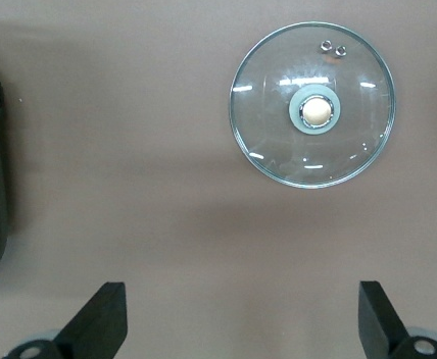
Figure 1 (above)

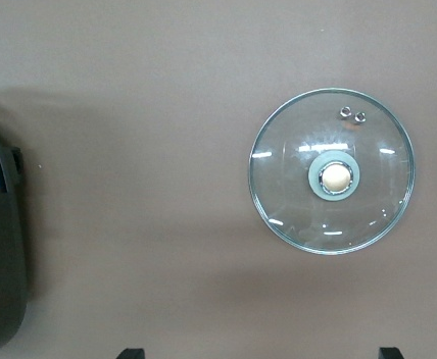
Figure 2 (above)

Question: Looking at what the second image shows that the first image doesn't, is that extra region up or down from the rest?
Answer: Up.

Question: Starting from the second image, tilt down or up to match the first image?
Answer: Down.

